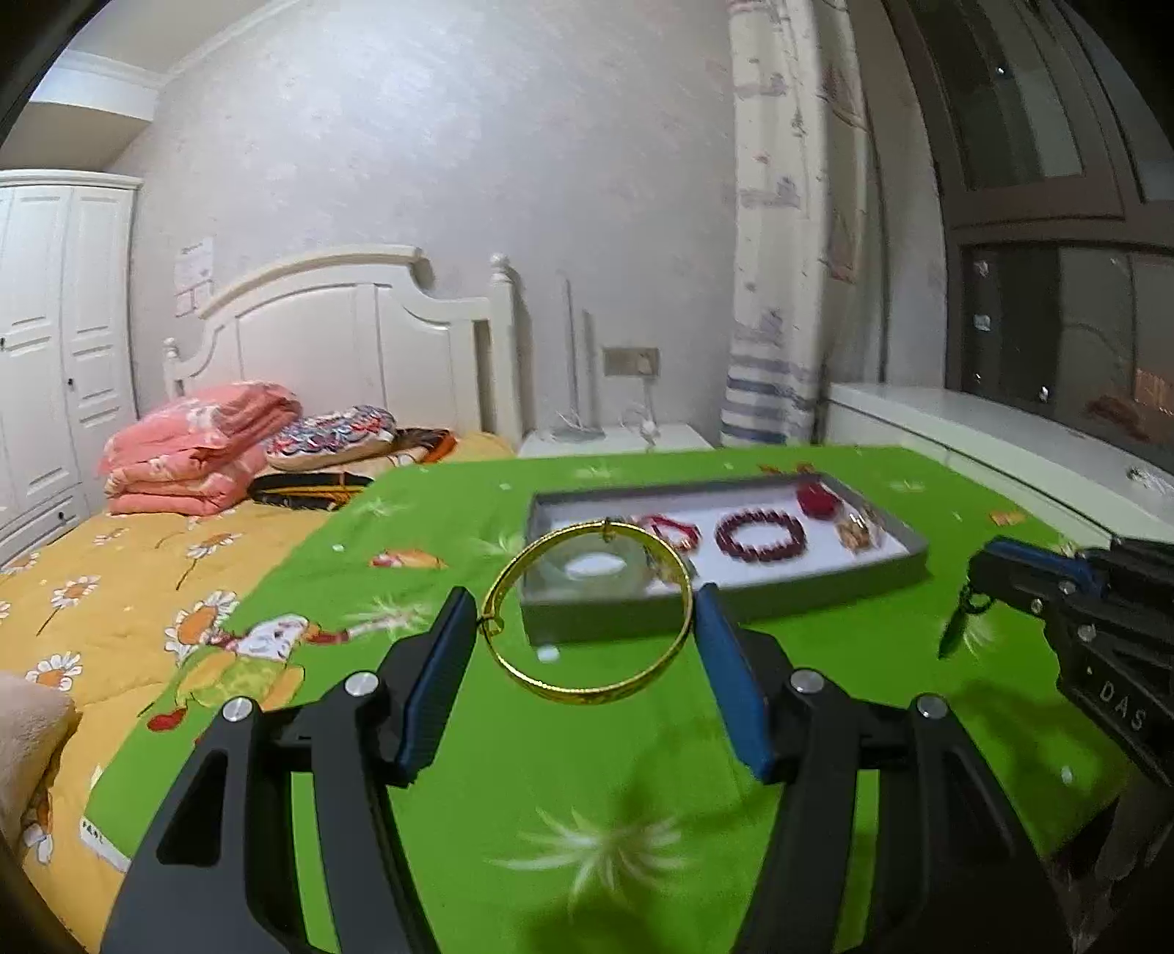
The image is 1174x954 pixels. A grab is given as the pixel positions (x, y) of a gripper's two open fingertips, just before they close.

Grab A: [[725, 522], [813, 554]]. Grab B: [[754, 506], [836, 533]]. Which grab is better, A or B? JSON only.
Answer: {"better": "A", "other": "misses"}

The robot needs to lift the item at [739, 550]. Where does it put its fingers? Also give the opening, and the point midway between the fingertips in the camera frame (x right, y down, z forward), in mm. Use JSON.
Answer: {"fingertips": [[707, 538], [813, 544]], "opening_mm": 89, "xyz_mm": [142, 47, 346]}

